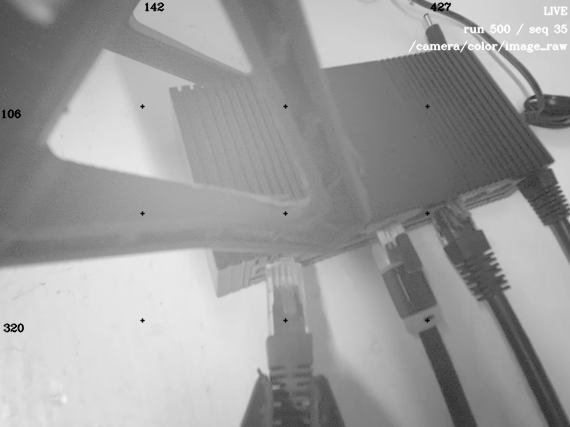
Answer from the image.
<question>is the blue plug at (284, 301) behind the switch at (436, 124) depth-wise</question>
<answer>no</answer>
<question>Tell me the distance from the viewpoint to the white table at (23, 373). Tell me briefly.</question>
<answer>It's roughly 101 millimetres from the lens.</answer>
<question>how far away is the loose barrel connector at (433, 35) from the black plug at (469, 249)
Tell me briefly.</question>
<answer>Roughly 131 millimetres.</answer>
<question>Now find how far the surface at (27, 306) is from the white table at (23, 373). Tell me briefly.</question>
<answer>~18 millimetres</answer>
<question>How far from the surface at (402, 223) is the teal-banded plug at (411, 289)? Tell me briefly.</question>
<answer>That's roughly 23 millimetres.</answer>
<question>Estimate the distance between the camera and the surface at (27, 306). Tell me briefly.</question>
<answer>About 108 millimetres from the camera.</answer>
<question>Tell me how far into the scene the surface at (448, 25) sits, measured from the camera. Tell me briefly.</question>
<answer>About 211 millimetres.</answer>
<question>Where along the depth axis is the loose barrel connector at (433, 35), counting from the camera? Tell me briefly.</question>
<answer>192 millimetres, roughly.</answer>
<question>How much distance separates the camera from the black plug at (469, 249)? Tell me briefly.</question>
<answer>I'd say 124 millimetres.</answer>
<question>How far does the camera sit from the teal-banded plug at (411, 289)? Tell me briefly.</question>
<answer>It's roughly 114 millimetres from the lens.</answer>
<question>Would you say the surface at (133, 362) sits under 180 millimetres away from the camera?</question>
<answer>yes</answer>
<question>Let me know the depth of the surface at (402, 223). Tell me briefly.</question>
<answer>It's about 125 millimetres away.</answer>
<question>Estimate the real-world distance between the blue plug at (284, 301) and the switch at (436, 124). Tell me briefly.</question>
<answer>That's roughly 90 millimetres.</answer>
